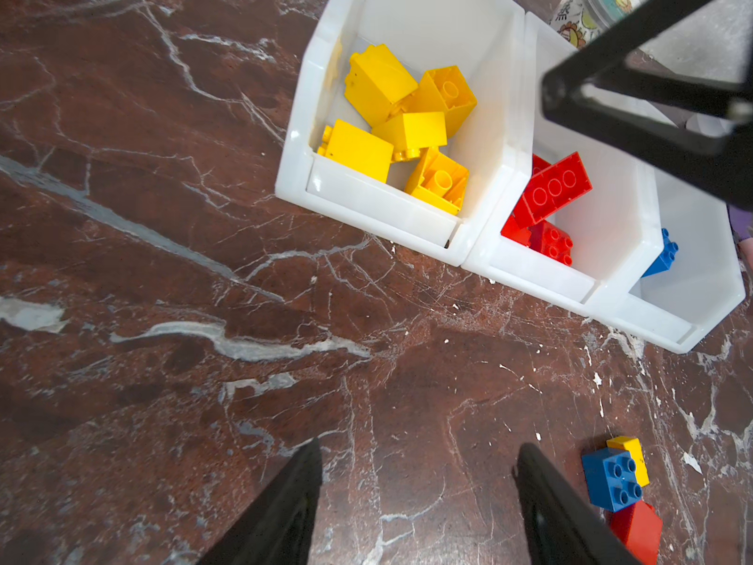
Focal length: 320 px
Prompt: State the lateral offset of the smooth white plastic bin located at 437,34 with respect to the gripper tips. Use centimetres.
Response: right: 1.6 cm

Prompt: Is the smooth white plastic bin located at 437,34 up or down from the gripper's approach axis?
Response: up

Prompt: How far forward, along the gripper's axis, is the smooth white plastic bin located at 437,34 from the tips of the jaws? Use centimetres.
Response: 24.3 cm

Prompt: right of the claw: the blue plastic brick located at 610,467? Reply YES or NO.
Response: YES

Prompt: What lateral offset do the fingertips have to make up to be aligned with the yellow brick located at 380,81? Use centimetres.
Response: left: 2.5 cm

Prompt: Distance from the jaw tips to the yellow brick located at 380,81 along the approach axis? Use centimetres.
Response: 19.0 cm

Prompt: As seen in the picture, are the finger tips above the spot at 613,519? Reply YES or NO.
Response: YES

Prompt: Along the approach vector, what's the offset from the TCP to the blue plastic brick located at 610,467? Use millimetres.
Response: 86 mm

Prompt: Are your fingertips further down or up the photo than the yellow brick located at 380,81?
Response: down

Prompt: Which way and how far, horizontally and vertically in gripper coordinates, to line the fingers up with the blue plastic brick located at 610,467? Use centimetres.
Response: right: 14.0 cm, then down: 13.0 cm

